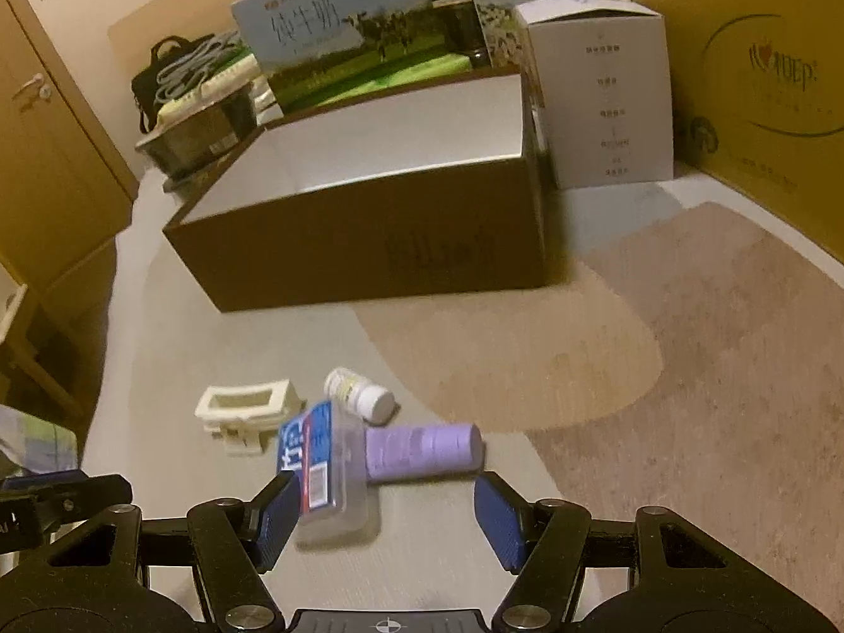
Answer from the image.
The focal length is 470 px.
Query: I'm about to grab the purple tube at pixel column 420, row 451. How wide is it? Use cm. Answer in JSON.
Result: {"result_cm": 3.3}
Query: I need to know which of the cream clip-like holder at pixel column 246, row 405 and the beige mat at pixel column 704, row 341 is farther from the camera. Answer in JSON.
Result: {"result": "cream clip-like holder"}
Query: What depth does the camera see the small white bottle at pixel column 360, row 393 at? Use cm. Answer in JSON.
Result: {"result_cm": 32.3}
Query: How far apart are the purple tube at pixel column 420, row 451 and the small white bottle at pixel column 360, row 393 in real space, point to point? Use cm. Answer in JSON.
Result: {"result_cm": 6.7}
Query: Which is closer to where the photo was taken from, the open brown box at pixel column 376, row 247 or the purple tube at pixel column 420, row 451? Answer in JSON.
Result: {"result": "purple tube"}
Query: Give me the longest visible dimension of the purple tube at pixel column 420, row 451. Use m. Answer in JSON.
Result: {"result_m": 0.075}
